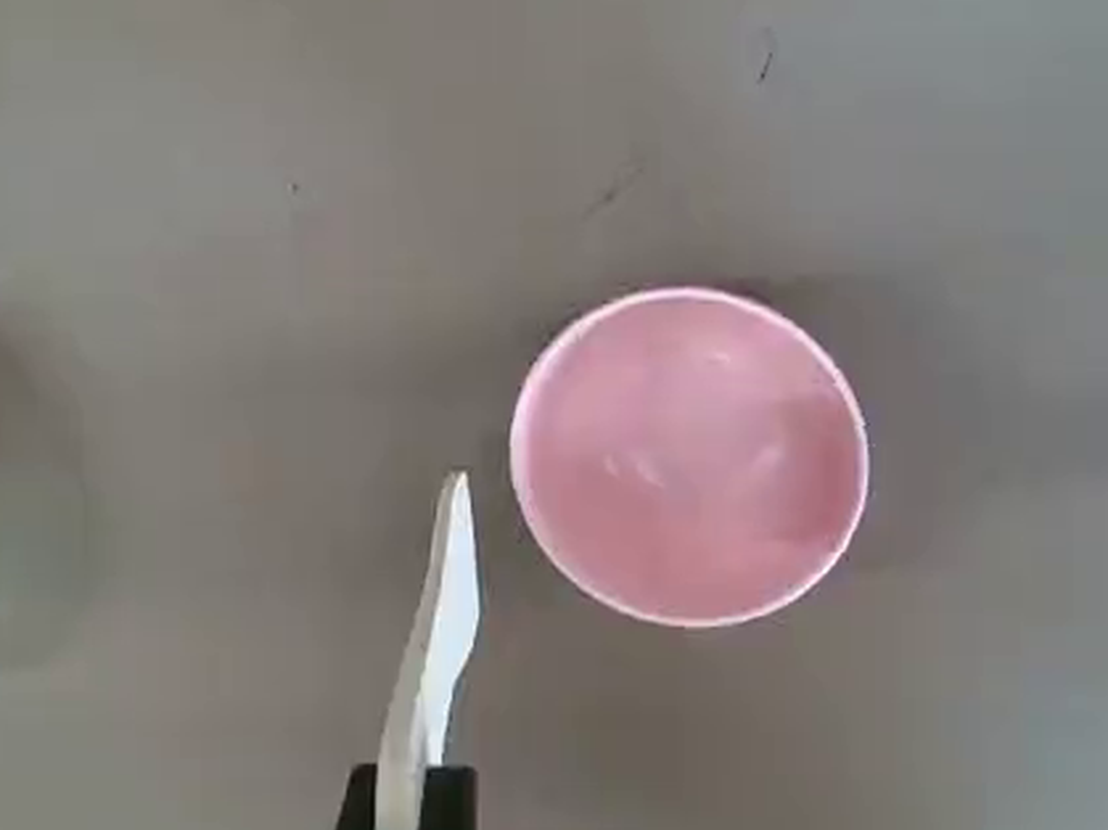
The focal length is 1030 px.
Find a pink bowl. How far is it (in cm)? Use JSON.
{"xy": [688, 434], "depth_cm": 38.7}
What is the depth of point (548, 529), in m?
0.372
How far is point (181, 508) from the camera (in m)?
0.493
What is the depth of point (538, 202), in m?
0.394
